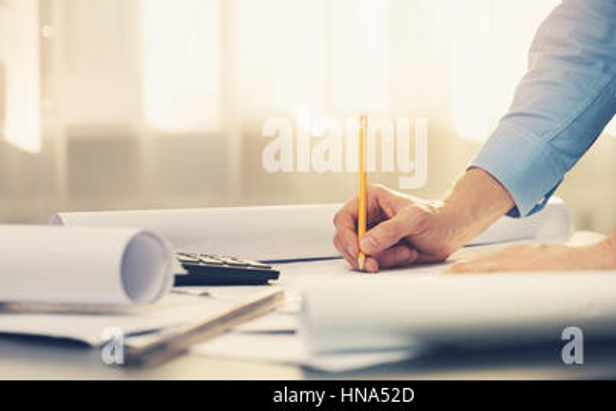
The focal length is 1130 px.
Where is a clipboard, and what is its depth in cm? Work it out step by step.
Pixel: (199, 332)
Opposite edges: (124, 364), (284, 295)
Apparent size = sqrt((284 - 124)^2 + (364 - 295)^2) = 174 px
Real size: about 14.1 cm
Distance from the camera = focal length * real size / apparent size = 1130 * 14.1 / 174 = 91.6 cm
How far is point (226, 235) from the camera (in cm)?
141.4
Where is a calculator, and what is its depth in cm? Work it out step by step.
Pixel: (222, 270)
Opposite edges: (175, 275), (279, 273)
Apparent size = sqrt((279 - 175)^2 + (275 - 273)^2) = 104 px
Real size: about 10.8 cm
Distance from the camera = focal length * real size / apparent size = 1130 * 10.8 / 104 = 117.3 cm
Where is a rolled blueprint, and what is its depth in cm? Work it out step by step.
Pixel: (285, 227)
Opposite edges: (51, 223), (570, 227)
Apparent size = sqrt((570 - 51)^2 + (227 - 223)^2) = 519 px
Real size: about 66.0 cm
Distance from the camera = focal length * real size / apparent size = 1130 * 66.0 / 519 = 143.7 cm
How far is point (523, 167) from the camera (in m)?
1.429
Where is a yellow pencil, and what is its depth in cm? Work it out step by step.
Pixel: (362, 186)
Opposite edges: (362, 270), (363, 115)
Apparent size = sqrt((363 - 362)^2 + (270 - 115)^2) = 155 px
Real size: about 17.5 cm
Distance from the camera = focal length * real size / apparent size = 1130 * 17.5 / 155 = 127.6 cm
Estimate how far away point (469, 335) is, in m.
0.869
